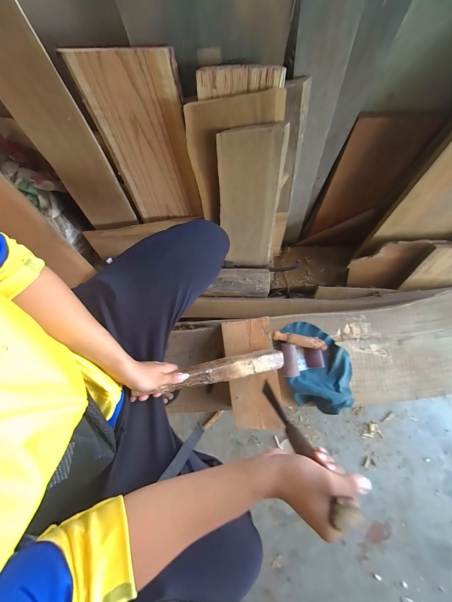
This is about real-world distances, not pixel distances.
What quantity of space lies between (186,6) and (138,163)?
1.063 feet

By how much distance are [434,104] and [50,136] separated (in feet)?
3.223

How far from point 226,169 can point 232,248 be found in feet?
0.922

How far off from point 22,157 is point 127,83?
533 millimetres

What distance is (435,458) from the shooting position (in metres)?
0.958

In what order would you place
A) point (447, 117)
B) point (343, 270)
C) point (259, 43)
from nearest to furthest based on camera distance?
point (259, 43) → point (447, 117) → point (343, 270)

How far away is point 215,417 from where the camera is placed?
3.190ft

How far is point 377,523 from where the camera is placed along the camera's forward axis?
0.892 metres

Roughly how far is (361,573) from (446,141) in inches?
62.68

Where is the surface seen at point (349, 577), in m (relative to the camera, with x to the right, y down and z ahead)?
(0.520, 1.166, 0.854)

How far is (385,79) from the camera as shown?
0.466 metres

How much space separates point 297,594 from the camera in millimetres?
822

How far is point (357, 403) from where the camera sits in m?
0.697

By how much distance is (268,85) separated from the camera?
423mm

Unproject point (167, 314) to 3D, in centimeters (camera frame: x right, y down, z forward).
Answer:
(-12.2, 2.8, 42.6)

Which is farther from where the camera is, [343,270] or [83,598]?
[343,270]

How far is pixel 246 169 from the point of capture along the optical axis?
20.63 inches

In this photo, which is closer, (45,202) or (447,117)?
(447,117)

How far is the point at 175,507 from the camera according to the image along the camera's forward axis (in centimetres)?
26.1

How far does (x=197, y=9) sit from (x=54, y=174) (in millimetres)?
645

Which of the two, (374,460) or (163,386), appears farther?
(374,460)

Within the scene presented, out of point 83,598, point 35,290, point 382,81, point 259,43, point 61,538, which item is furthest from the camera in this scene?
point 382,81

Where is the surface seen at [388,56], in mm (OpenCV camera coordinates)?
(344, -517, 428)
